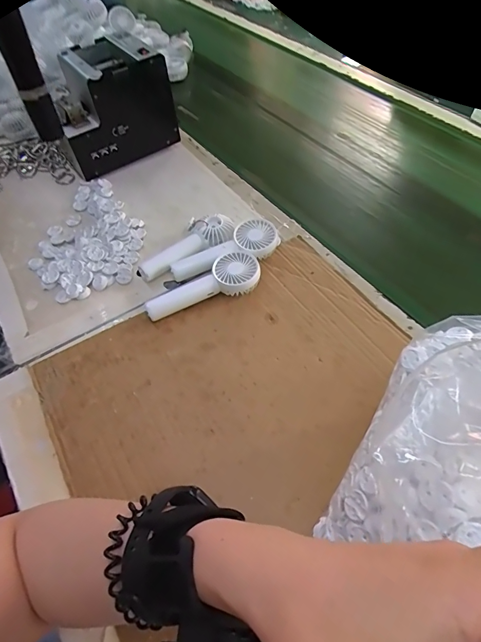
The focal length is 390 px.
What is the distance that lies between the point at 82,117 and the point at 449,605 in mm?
705

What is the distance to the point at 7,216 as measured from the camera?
0.587 m

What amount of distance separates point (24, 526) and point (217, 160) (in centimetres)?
58.3

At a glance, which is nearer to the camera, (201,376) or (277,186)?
(201,376)

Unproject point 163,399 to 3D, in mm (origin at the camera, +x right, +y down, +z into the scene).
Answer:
(-80, 82, 405)

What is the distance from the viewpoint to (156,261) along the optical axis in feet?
1.634

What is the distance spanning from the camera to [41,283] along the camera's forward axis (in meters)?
0.508

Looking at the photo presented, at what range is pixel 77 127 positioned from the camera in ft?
1.983

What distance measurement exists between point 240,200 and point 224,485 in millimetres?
410

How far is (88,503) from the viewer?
0.269 metres

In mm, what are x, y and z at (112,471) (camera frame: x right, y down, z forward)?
(-120, 141, 364)

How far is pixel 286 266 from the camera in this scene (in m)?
0.513

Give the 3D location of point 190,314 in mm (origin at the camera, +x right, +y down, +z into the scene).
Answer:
(-60, -8, 471)

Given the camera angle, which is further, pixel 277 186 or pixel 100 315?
pixel 277 186

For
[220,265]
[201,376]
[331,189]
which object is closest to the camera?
[201,376]

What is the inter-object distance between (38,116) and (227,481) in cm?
50.4

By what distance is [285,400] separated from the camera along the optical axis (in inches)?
15.85

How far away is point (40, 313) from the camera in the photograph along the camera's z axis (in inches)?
19.20

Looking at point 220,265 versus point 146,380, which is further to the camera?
point 220,265

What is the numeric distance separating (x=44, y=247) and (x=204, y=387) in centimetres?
32.0

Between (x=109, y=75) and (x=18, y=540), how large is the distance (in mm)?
574

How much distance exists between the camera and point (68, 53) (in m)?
0.589

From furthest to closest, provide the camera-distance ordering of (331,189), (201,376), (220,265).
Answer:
(331,189) → (220,265) → (201,376)
